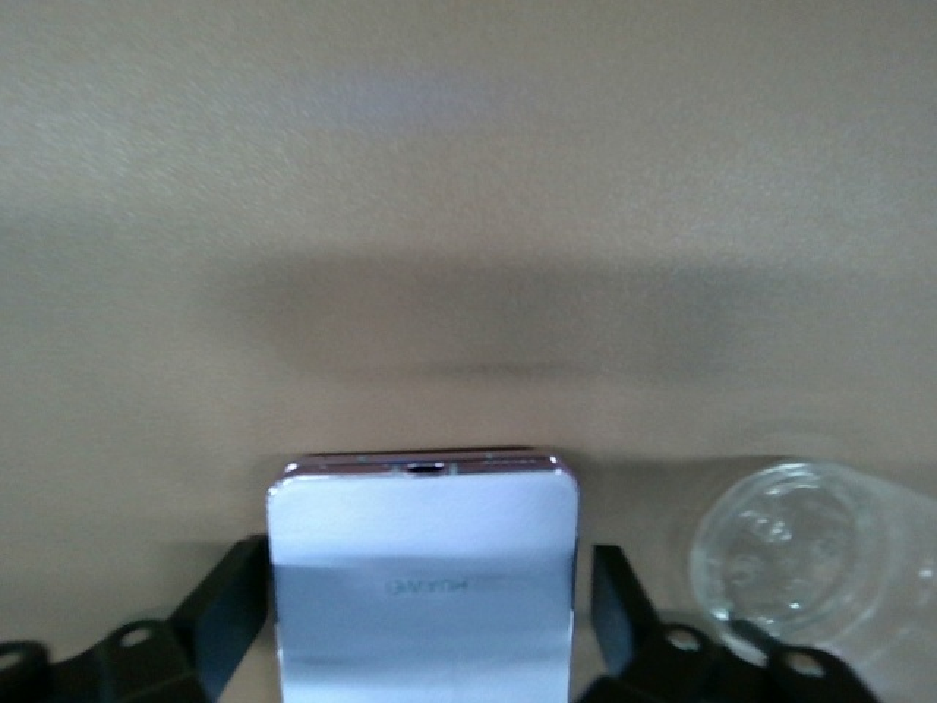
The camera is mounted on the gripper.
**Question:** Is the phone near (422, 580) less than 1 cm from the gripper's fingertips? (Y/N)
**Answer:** N.

